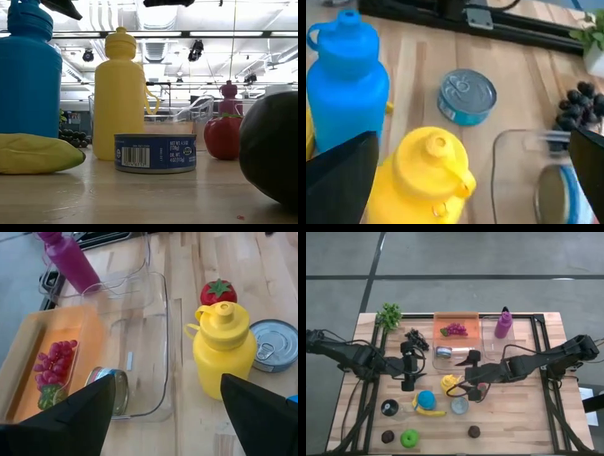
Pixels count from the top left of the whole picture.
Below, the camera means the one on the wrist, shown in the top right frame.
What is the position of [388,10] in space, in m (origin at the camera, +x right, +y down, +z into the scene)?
(-0.120, -0.182, 0.513)

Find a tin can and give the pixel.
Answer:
(468, 97)

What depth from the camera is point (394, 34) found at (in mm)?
507

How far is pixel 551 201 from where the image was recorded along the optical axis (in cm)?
33.9

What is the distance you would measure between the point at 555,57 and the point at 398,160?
1.647 ft

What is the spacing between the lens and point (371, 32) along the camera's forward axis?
23.4cm

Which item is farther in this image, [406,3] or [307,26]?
[406,3]

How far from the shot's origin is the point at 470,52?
21.02 inches

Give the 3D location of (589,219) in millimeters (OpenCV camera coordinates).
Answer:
(138, 110, 305)

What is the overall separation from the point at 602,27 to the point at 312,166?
1.830 ft

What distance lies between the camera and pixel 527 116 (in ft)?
1.553

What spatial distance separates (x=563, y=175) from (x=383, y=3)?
400 millimetres

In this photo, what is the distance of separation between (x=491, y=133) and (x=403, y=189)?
0.877ft

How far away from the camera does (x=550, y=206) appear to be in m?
0.341

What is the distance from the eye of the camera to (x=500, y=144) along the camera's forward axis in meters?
0.426

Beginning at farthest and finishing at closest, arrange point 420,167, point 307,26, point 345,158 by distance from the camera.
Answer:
point 307,26 > point 420,167 > point 345,158

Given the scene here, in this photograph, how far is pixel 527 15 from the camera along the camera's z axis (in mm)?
657

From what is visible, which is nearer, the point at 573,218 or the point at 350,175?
the point at 350,175
